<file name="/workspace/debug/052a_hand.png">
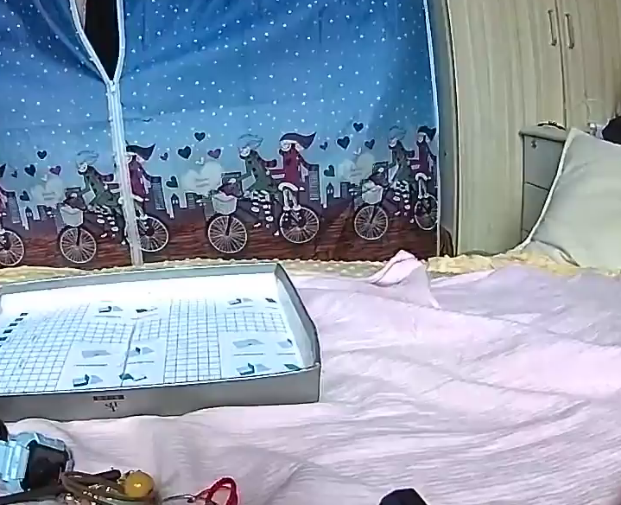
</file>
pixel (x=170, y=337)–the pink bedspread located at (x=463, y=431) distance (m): 0.29
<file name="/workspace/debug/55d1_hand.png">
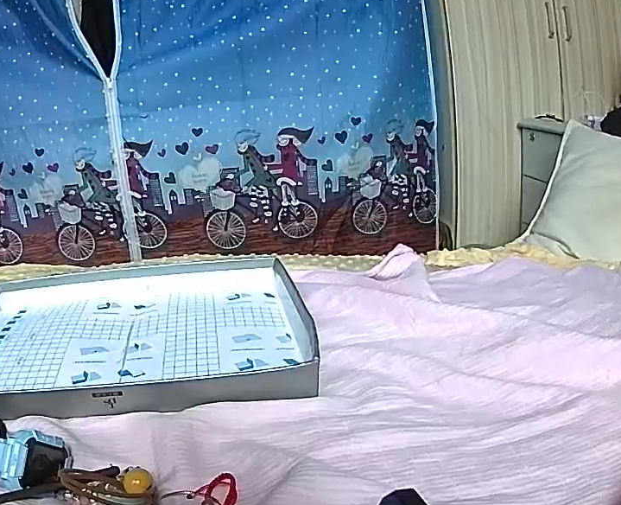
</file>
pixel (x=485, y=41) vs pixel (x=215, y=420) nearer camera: pixel (x=215, y=420)
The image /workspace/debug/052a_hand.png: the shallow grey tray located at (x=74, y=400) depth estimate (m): 0.36
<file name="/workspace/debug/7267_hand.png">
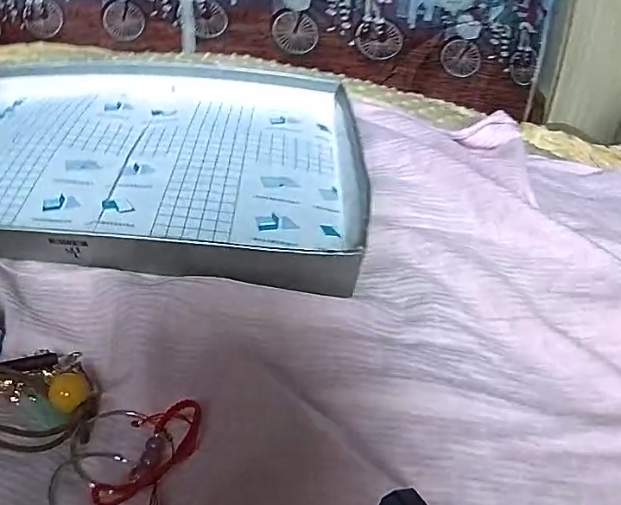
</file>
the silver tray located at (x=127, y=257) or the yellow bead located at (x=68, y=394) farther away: silver tray
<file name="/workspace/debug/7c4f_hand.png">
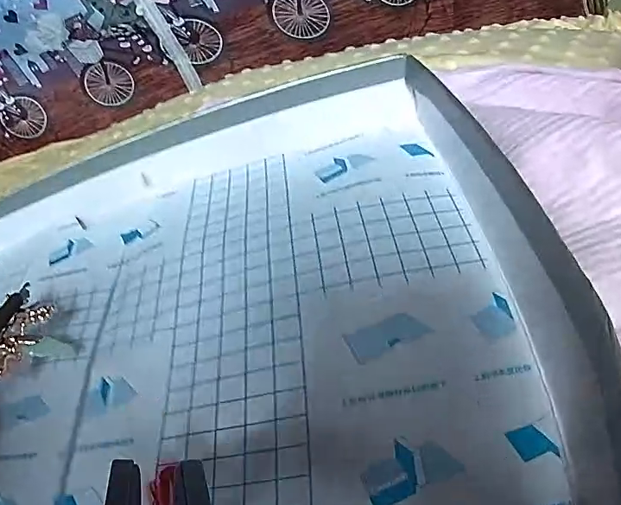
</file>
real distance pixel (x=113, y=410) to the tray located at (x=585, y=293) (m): 0.16
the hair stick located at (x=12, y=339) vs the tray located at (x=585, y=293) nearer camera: tray
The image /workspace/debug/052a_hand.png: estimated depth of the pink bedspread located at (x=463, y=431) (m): 0.36
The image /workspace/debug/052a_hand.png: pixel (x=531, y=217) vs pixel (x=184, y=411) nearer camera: pixel (x=184, y=411)
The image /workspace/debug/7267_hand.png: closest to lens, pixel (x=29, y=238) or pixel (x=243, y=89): pixel (x=29, y=238)
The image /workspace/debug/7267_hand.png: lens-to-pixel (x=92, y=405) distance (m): 0.21
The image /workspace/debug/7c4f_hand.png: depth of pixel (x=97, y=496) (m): 0.15
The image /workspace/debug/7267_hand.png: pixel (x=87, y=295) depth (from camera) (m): 0.27
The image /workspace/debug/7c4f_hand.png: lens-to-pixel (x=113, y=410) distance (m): 0.18
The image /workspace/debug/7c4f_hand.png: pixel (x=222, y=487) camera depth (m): 0.14
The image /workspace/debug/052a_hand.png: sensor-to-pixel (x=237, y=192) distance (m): 1.22
